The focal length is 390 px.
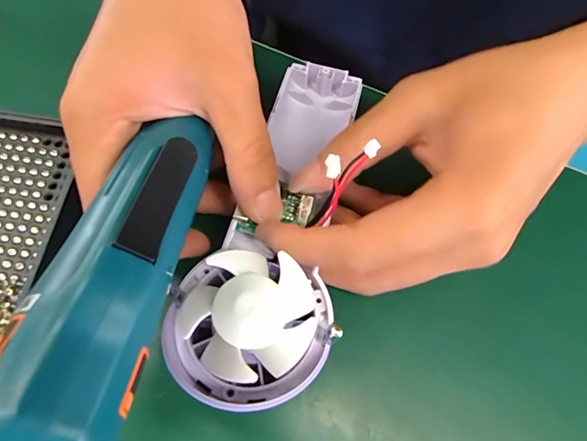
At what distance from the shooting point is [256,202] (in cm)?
16.3

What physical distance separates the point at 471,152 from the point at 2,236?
0.206m

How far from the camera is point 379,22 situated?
0.254 metres

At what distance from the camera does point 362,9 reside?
0.250 metres

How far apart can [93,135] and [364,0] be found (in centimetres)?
19.2

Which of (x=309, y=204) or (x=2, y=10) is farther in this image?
(x=2, y=10)

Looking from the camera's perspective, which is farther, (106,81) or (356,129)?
(356,129)

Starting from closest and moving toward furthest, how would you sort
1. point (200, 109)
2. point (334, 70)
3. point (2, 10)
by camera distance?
1. point (200, 109)
2. point (334, 70)
3. point (2, 10)

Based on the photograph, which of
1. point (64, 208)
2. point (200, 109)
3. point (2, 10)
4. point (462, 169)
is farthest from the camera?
point (2, 10)

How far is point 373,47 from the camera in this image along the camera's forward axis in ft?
0.866

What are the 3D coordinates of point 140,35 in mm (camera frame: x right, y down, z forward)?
(-57, -68, 143)

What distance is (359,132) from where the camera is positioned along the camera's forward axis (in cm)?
16.1

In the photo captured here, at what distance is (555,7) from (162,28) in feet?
0.686

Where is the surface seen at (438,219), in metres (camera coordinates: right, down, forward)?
(0.049, 0.000, 0.131)

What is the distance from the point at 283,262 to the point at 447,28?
19.5 cm

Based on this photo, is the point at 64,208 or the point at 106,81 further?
the point at 64,208

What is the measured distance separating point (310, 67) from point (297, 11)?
0.196ft

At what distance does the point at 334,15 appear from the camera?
9.98 inches

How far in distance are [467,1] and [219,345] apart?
0.237 metres

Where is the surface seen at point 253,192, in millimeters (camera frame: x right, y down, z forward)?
(-17, -11, 161)

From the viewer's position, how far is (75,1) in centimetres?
27.2

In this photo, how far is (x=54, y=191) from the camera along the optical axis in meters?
0.191

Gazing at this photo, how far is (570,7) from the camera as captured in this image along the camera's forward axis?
0.208 m
